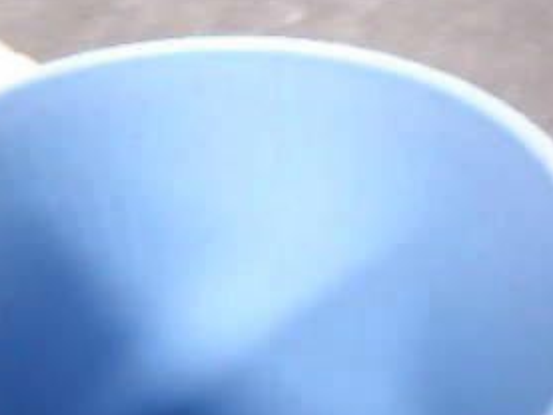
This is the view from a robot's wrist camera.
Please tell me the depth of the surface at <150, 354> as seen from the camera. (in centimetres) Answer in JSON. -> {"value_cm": 12.8}
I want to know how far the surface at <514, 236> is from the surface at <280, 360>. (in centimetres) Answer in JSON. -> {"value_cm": 4.7}
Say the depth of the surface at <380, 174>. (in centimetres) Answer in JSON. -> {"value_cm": 11.0}
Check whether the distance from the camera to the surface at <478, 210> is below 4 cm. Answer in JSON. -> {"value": false}
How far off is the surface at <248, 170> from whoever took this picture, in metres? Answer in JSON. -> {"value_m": 0.117}
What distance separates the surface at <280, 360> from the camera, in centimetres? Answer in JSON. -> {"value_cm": 12.9}
